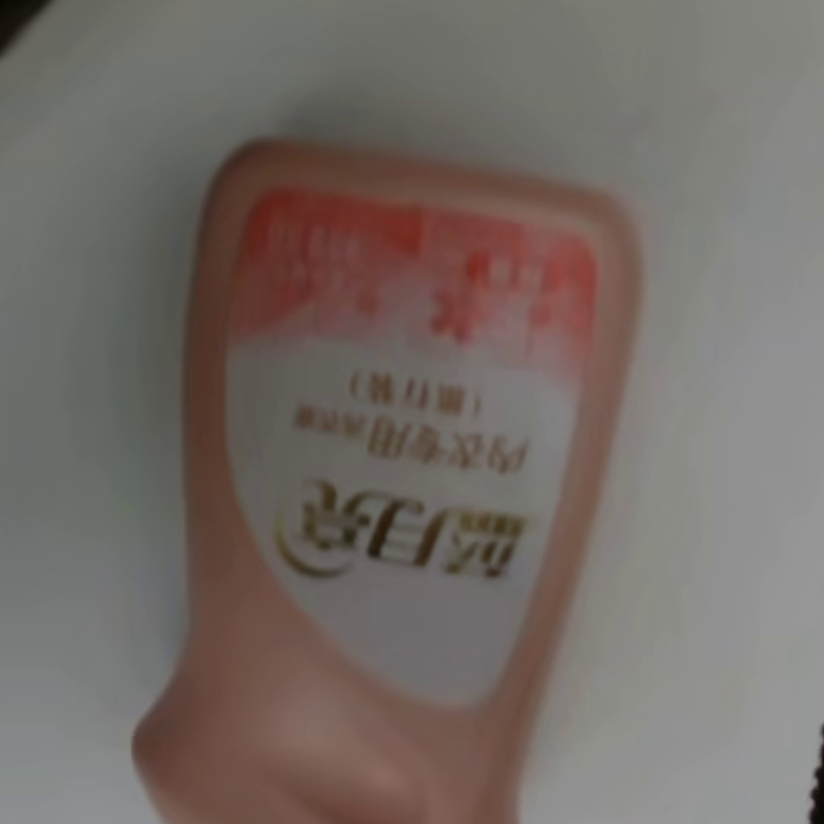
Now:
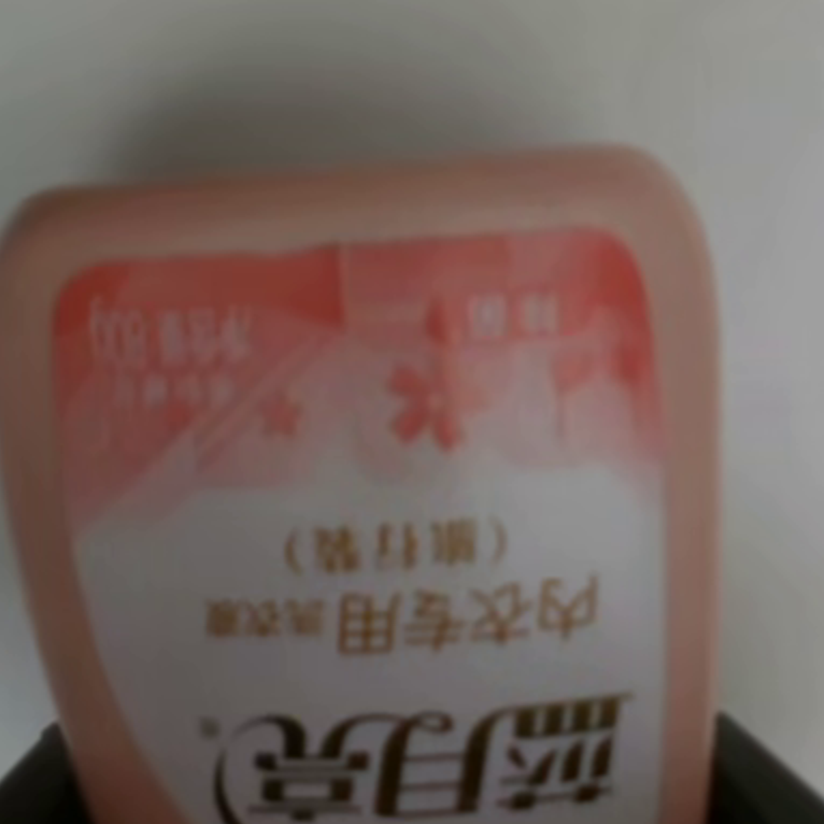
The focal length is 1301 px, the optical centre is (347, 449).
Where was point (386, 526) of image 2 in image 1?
[412, 380]
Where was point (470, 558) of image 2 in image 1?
[457, 412]
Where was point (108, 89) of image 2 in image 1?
[237, 139]
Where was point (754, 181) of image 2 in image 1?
[660, 199]
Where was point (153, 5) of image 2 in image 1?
[267, 86]
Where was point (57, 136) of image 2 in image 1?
[202, 170]
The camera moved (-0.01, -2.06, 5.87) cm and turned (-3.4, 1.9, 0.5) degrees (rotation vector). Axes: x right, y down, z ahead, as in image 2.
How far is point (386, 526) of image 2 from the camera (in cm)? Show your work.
In image 1: (412, 380)
Lens distortion: small
Corrected for the turn = (412, 380) rotated by (3.4, -1.9, -0.5) degrees = (368, 302)
Disparity in y = 302 − 526 = -224 px
Pixels from centre = 302 − 449 = -147 px
Depth = (focal length × move down − pixels from centre × move ahead) ÷ disparity = (1301 × (-2.06) − (-147) × 5.87) ÷ (-224) = (-2680.06 − (-862.89)) ÷ (-224) = -1817.17 ÷ (-224) = 8.1 cm
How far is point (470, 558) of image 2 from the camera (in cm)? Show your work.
In image 1: (457, 412)
Lens distortion: small
Corrected for the turn = (457, 412) rotated by (3.4, -1.9, -0.5) degrees = (413, 334)
Disparity in y = 334 − 558 = -224 px
Pixels from centre = 334 − 449 = -115 px
Depth = (focal length × move down − pixels from centre × move ahead) ÷ disparity = (1301 × (-2.06) − (-115) × 5.87) ÷ (-224) = (-2680.06 − (-675.05)) ÷ (-224) = -2005.01 ÷ (-224) = 9.0 cm
